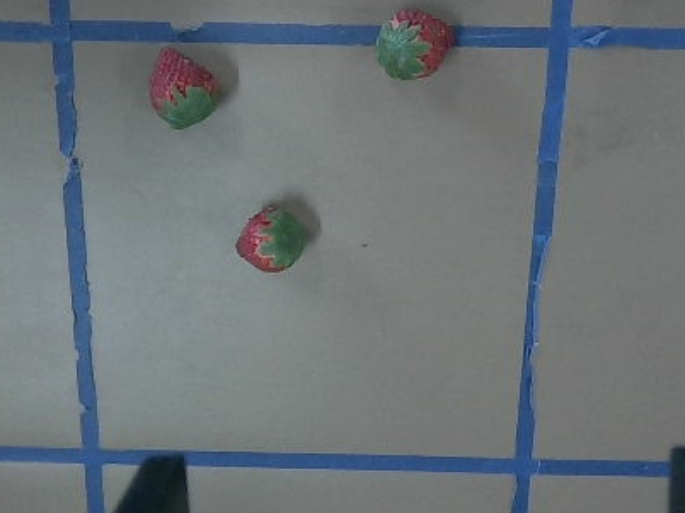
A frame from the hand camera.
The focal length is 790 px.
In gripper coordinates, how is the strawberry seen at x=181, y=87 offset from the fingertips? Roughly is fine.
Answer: left by 10 cm, up by 8 cm and forward by 21 cm
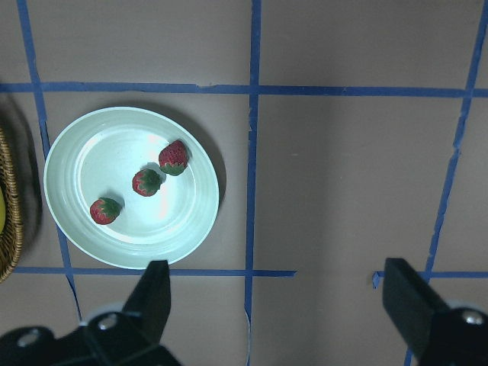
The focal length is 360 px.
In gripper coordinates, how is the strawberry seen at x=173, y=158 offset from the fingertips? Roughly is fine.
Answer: left by 10 cm, up by 2 cm and forward by 23 cm
